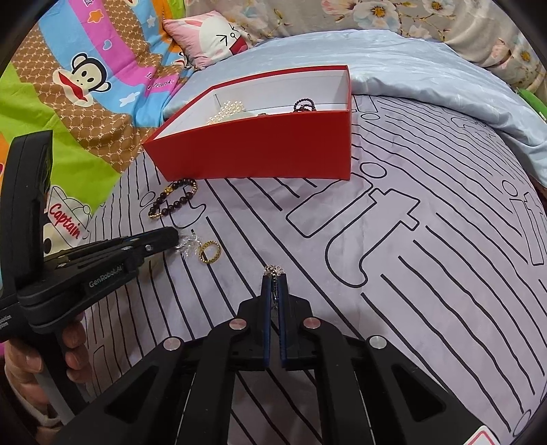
1. I'd like the distance from the camera to the point at (405, 149).
A) 118 mm
B) 181 mm
B
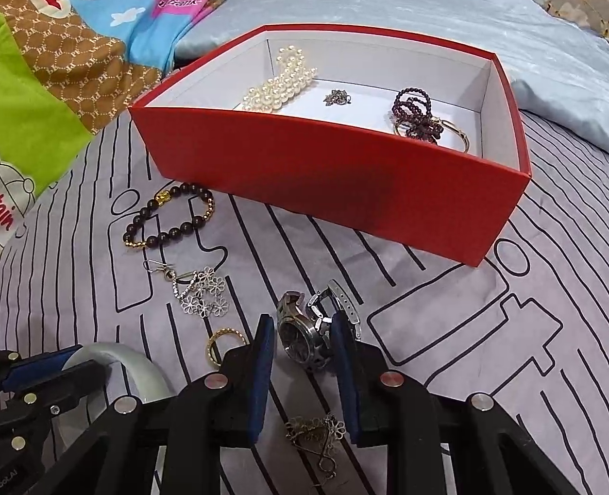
2. I'd like the distance from the camera to the point at (396, 120).
A) 102 mm
B) 223 mm
B
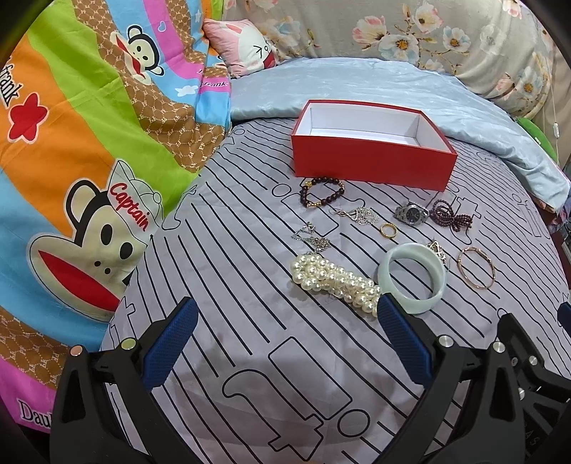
3. I'd like the distance from the camera to the point at (439, 345).
A) 13 mm
B) 27 mm
C) 60 mm
C
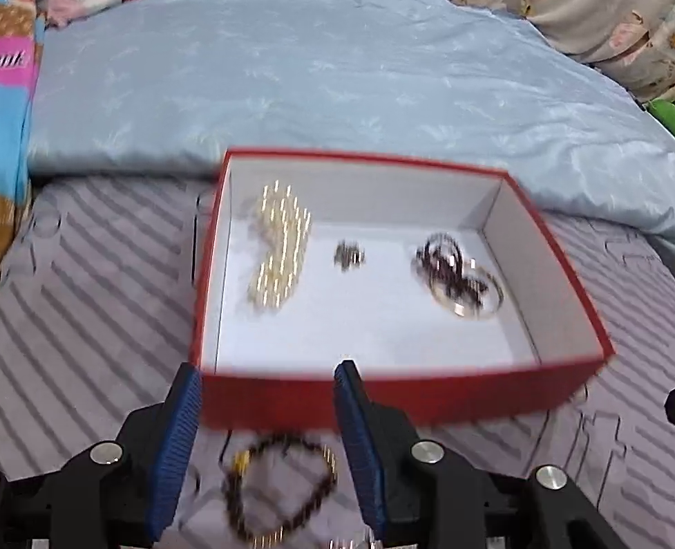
4. I'd like the distance from the camera to the point at (398, 10).
A) 1168 mm
B) 587 mm
C) 828 mm
C
